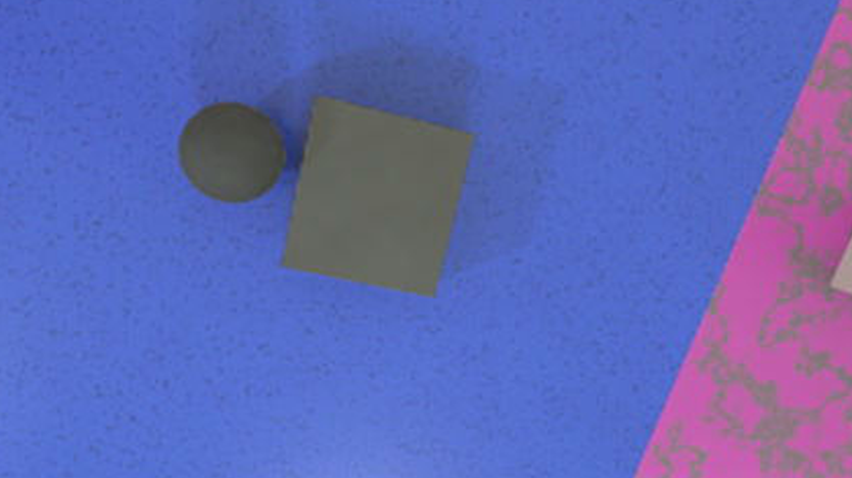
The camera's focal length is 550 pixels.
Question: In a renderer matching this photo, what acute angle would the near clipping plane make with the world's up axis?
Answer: Around 78°

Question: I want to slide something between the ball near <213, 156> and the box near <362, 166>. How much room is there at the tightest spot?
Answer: Around 8 mm

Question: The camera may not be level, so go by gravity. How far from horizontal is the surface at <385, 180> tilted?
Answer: Around 0°

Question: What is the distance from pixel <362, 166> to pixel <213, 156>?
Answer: Around 66 mm

